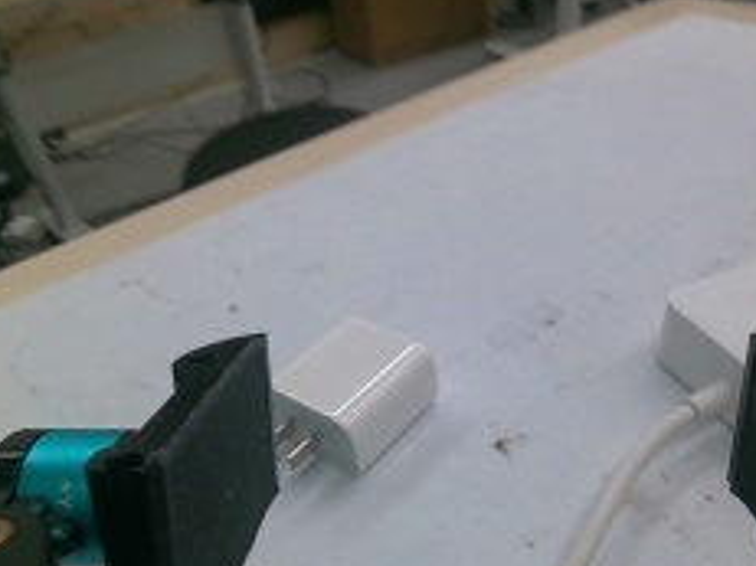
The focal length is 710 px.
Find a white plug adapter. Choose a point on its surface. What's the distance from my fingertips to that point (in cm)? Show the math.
Where the fingertips would meet: pixel (503, 419), depth ~ 11.4 cm
White plug adapter: pixel (358, 387), depth ~ 25.2 cm
Ahead = object depth - fingertip depth = 25.2 - 11.4 = 13.8 cm
Right of the fingertips ~ -3.9 cm
Down from the fingertips ~ -0.2 cm
Total distance = sqrt(ahead**2 + right**2 + down**2) = sqrt(13.8**2 + (-3.9)**2 + (-0.2)**2) = 14.3 cm
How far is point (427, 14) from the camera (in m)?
2.551
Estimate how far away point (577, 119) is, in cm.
47.7
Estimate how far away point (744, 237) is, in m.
0.355
